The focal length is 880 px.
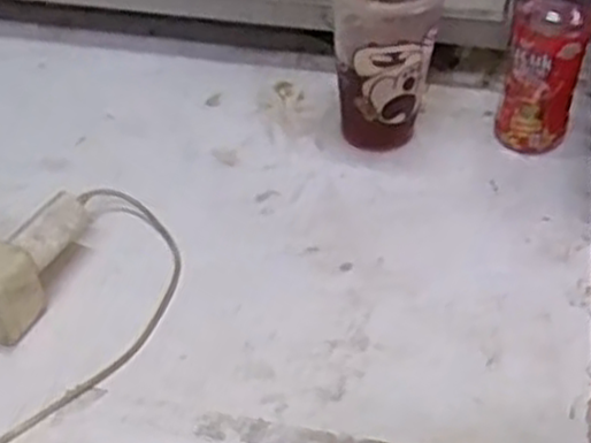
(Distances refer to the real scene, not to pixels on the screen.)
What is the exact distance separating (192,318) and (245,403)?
0.081 metres

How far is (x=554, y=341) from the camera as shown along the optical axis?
22.95 inches

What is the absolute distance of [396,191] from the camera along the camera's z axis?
701 mm

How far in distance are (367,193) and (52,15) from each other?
1.337 feet

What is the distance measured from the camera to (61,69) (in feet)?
2.771

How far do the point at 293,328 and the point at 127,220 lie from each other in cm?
16.9

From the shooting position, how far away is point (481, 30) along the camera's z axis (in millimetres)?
765

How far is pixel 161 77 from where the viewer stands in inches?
32.99

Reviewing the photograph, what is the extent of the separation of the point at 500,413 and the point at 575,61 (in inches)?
10.88

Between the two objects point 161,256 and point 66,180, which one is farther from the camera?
point 66,180

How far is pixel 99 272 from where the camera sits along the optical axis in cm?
64.2

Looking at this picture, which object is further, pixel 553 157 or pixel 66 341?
pixel 553 157

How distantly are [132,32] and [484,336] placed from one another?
1.642 ft

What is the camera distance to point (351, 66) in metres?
0.682

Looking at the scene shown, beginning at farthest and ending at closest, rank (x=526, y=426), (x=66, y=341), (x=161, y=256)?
(x=161, y=256)
(x=66, y=341)
(x=526, y=426)

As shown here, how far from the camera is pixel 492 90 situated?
803 mm

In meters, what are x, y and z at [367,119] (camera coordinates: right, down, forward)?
(0.057, -0.080, 0.708)

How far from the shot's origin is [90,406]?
55.1 cm

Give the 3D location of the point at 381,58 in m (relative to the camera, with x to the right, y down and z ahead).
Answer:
(0.063, -0.119, 0.661)

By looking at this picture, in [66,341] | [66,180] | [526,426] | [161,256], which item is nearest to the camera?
[526,426]

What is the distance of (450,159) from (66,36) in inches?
16.11

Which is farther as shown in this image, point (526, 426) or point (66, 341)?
point (66, 341)

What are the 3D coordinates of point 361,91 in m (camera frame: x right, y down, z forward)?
(0.050, -0.099, 0.689)
